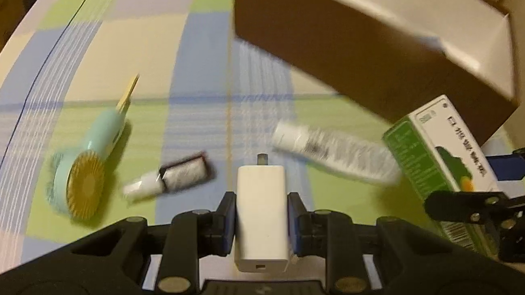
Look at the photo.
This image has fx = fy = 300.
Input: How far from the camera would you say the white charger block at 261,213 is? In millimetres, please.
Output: 136
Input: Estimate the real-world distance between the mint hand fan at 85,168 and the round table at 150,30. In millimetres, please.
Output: 253
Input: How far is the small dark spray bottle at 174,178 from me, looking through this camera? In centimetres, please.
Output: 25.7
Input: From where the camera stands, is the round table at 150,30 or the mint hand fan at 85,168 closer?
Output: mint hand fan
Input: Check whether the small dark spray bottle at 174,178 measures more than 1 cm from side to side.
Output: Yes.
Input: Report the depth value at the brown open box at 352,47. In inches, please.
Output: 11.6
